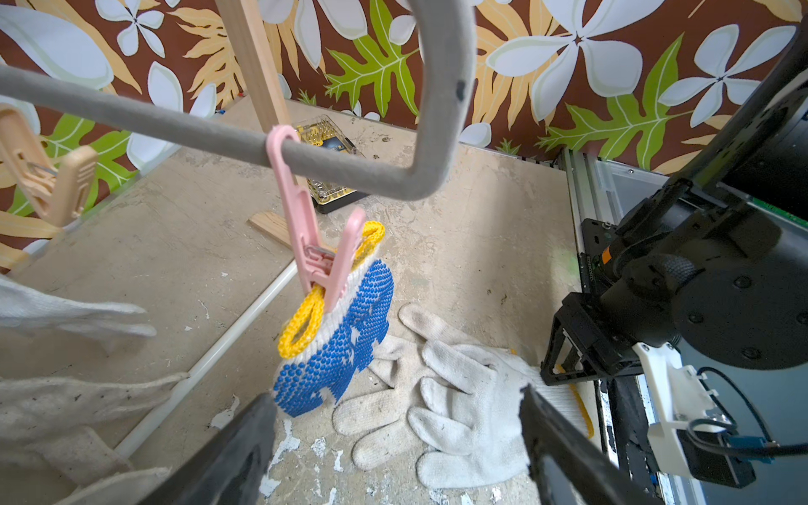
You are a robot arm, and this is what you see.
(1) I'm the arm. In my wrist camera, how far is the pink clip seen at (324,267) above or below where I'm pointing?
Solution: up 1.1 inches
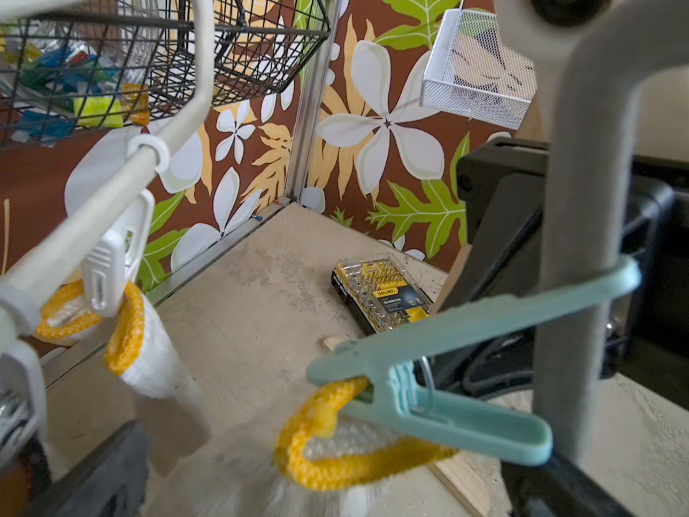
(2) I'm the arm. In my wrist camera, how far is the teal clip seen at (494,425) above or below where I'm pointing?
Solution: up 0.8 inches
